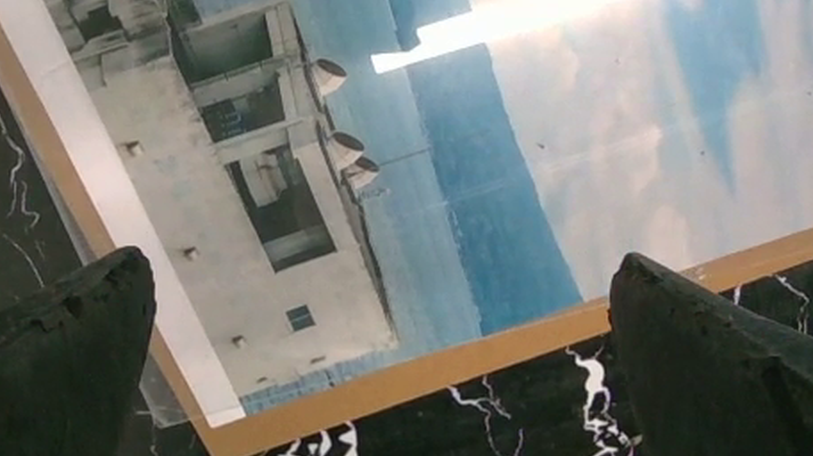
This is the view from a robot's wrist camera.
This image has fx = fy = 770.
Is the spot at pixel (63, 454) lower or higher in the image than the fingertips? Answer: In the image, the spot at pixel (63, 454) appears lower than the fingertips.
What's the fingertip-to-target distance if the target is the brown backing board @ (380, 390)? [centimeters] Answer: 16.4 cm away.
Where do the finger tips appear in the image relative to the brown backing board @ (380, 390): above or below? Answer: The finger tips appear above the brown backing board @ (380, 390) in the image.
